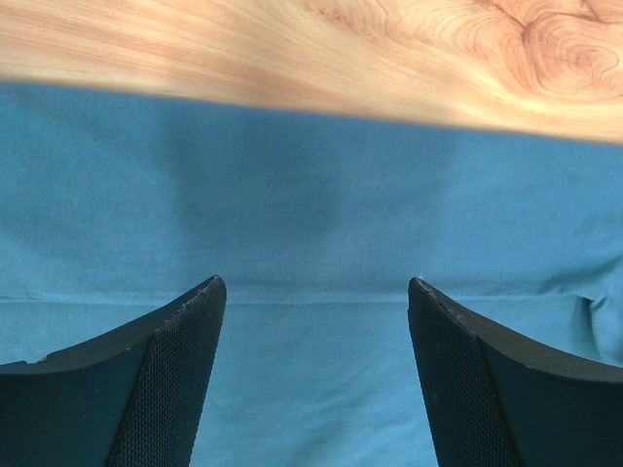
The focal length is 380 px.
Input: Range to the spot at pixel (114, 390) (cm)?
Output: approximately 6.9 cm
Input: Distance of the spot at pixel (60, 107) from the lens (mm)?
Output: approximately 157 mm
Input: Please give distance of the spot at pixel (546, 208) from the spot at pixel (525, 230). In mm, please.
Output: approximately 17 mm
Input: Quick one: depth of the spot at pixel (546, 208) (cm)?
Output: approximately 21.9 cm
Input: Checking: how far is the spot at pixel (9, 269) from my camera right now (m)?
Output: approximately 0.171 m
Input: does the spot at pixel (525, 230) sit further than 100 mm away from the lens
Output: yes
